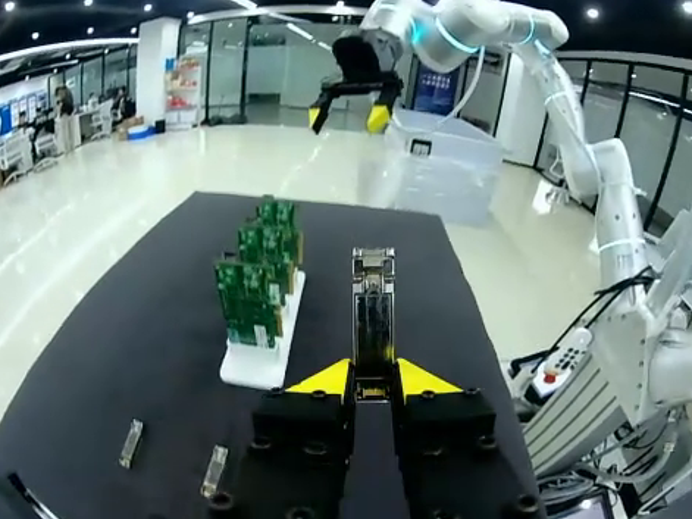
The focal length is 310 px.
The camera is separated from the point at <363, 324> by 12.2 cm.
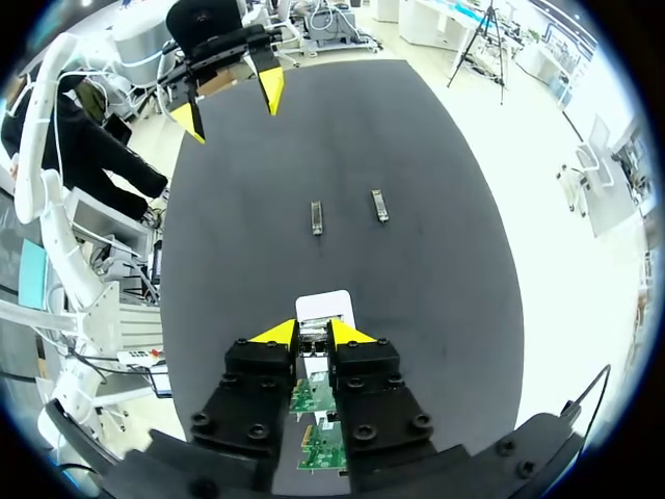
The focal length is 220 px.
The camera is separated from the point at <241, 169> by 40.4 cm.
